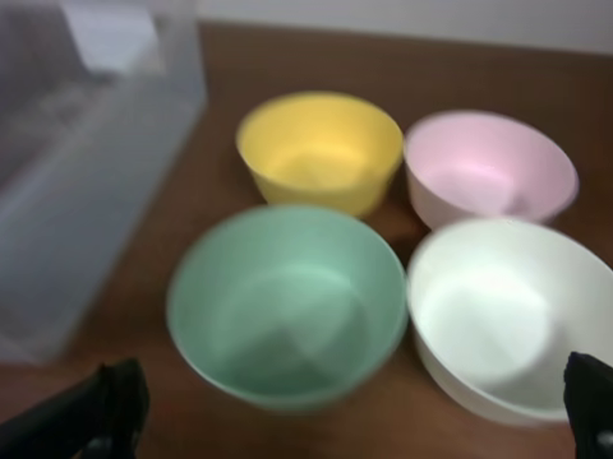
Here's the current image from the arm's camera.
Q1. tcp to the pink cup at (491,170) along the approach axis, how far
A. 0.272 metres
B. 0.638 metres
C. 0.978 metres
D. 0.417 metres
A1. A

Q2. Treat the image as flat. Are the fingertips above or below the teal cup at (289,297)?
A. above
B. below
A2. B

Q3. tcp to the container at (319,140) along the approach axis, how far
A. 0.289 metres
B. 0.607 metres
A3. A

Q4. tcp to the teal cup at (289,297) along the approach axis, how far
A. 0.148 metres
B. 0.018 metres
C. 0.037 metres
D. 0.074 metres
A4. A

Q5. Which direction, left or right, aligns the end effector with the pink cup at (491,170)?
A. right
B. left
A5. A

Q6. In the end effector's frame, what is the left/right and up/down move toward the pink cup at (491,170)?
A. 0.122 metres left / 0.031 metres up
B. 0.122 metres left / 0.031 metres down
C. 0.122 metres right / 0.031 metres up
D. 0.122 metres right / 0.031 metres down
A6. D

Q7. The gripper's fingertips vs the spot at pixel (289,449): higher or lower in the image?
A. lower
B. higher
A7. B

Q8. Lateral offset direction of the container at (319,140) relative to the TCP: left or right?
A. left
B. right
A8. A

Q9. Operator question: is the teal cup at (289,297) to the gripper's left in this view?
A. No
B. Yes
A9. B

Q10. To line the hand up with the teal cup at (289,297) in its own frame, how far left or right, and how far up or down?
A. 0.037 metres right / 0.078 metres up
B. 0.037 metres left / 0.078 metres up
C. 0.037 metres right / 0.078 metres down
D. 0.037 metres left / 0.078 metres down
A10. D

